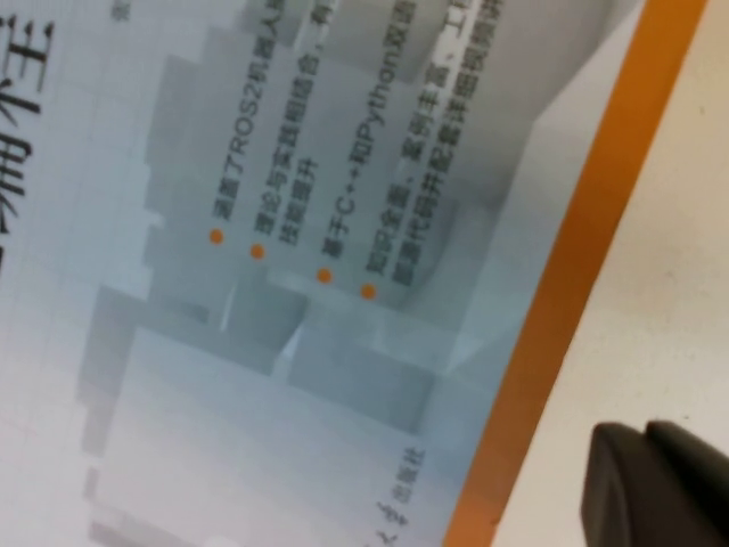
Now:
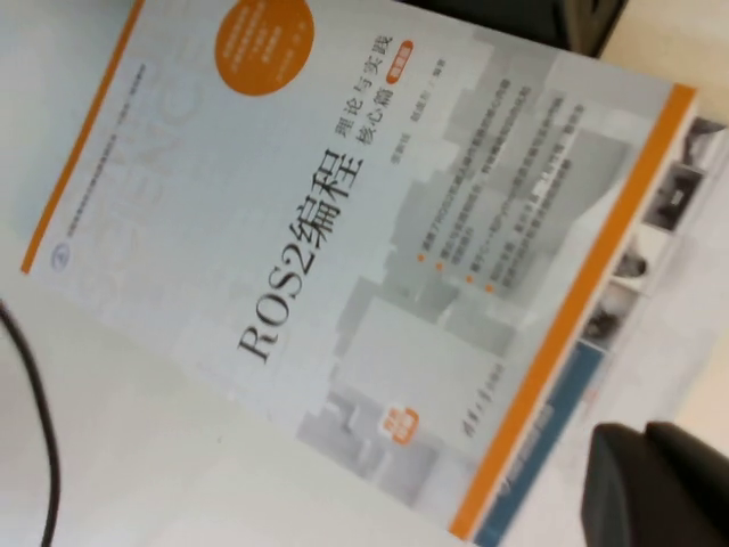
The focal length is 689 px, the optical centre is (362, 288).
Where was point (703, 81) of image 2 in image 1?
out of view
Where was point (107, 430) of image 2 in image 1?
out of view
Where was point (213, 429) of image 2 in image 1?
out of view
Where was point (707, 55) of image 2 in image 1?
out of view
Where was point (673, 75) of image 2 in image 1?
out of view
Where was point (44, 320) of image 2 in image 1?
out of view
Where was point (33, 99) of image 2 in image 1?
out of view
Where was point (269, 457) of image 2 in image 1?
out of view
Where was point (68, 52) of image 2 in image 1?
out of view
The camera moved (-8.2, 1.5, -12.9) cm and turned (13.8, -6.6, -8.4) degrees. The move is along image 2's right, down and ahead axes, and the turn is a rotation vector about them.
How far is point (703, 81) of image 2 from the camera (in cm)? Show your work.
Match in image 1: out of view, so can't triangulate
Estimated depth ≈ 29.9 cm
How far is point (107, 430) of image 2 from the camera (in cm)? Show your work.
Match in image 1: out of view, so can't triangulate
Estimated depth ≈ 37.5 cm
